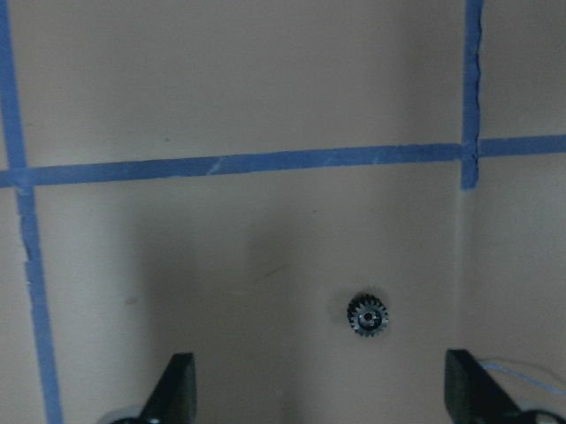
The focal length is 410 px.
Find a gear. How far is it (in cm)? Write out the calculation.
Location: (368, 317)
Endpoints: (357, 295), (376, 333)
Size in pixels = sqrt((376 - 357)^2 + (333 - 295)^2) = 42 px
True size: about 2.4 cm
Depth = focal length * true size / size in pixels = 410 * 2.4 / 42 = 23.4 cm
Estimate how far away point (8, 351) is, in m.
0.233
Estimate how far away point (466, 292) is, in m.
0.237
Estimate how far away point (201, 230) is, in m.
0.226
